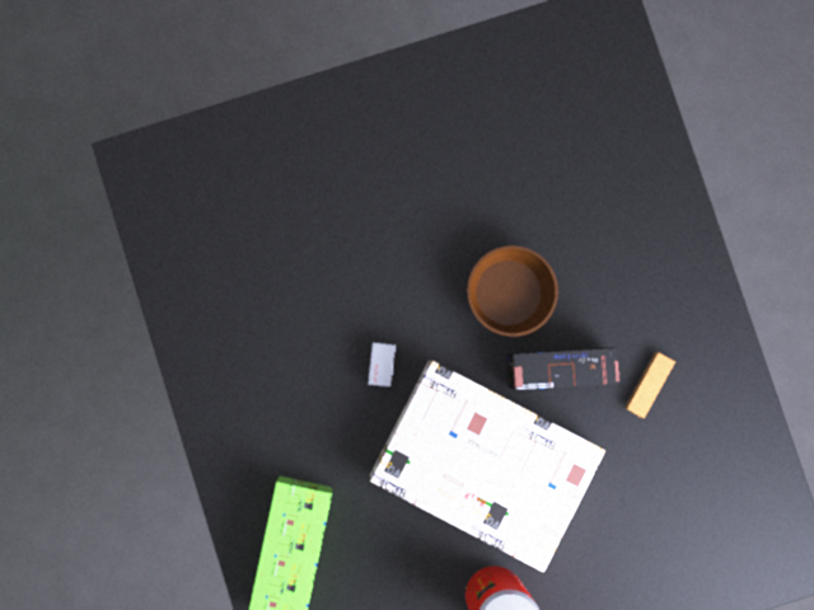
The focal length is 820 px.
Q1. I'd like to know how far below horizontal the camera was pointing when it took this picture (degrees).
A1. 86

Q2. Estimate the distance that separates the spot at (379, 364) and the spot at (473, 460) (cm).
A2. 16.6

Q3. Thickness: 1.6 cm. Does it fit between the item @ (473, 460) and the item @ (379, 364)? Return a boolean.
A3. True

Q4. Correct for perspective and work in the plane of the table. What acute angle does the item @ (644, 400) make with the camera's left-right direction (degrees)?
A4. 60

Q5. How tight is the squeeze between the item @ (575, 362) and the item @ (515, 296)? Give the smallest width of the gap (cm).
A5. 2.2

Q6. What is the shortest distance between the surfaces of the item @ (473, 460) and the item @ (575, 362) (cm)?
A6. 1.5

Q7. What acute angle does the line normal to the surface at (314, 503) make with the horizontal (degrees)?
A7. 90

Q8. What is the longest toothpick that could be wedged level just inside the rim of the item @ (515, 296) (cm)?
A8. 10.7

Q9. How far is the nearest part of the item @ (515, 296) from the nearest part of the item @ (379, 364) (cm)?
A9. 10.6

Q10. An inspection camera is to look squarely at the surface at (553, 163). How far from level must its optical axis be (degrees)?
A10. 90

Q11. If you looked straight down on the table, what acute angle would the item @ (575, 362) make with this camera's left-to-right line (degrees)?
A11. 4

